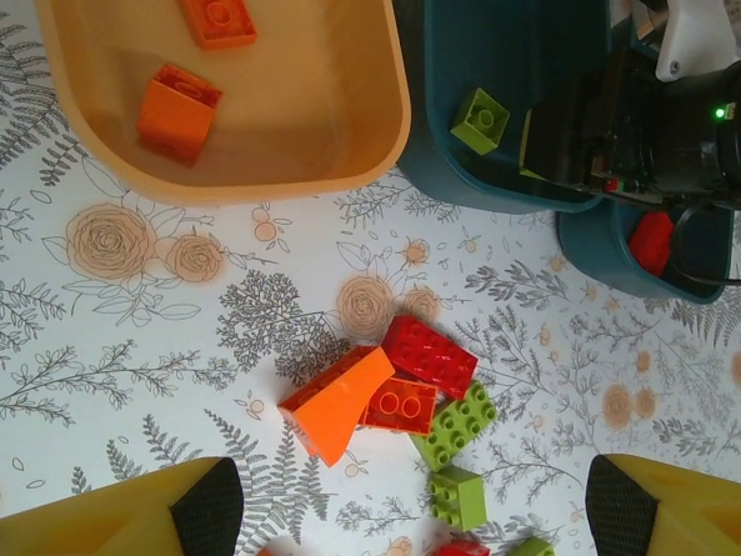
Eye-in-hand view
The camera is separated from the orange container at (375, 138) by 28.3 cm.
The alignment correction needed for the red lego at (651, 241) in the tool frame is 22.0 cm right and 7.1 cm down.
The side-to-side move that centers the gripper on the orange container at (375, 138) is 1.9 cm left.
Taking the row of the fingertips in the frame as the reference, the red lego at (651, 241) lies above it.
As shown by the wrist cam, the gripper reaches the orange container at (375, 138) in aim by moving up.
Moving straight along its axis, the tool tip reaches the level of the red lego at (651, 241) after 34.7 cm.
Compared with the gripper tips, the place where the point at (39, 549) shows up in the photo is lower.
